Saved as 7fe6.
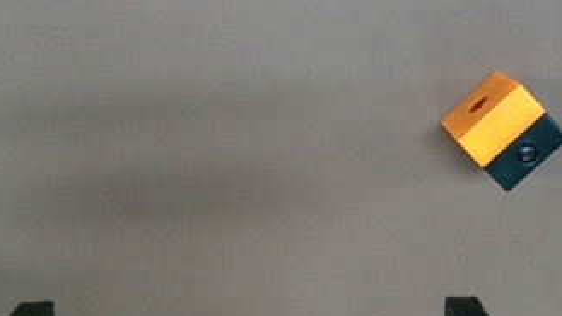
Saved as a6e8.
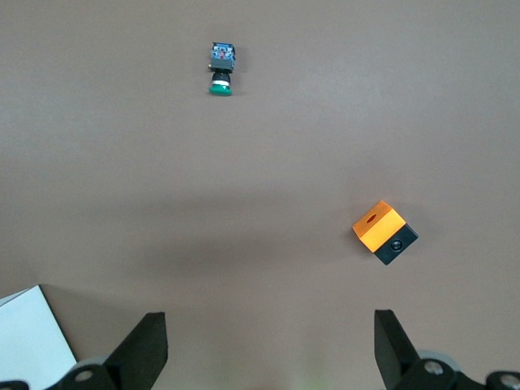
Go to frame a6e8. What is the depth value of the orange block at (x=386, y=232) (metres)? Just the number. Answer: 0.563
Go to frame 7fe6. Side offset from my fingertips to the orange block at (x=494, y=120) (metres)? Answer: right: 0.184
